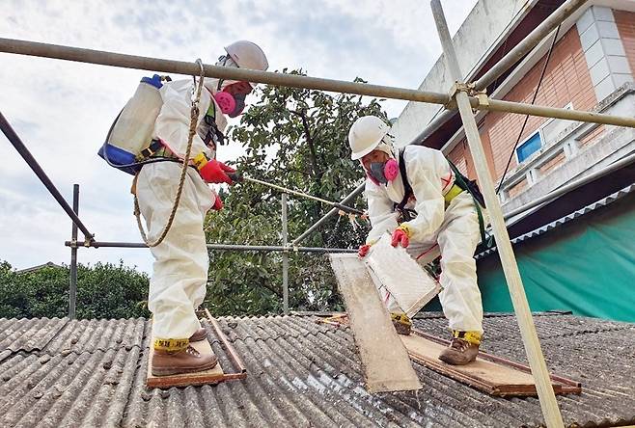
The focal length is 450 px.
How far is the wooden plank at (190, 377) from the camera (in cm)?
222.5
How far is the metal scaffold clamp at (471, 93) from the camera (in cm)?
217.6
